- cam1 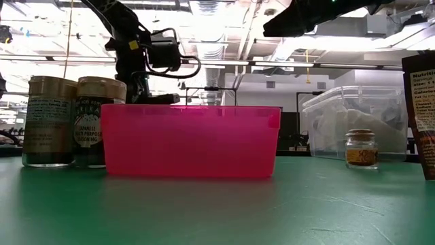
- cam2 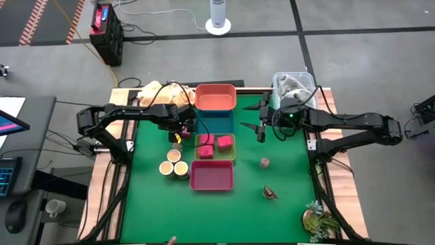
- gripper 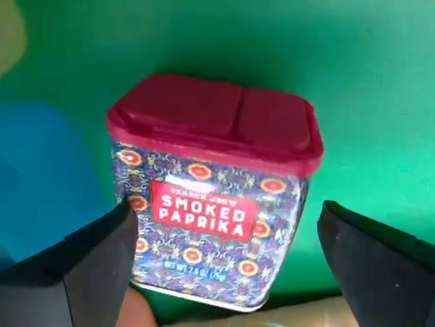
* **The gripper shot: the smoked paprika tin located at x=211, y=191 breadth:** 6.4 centimeters
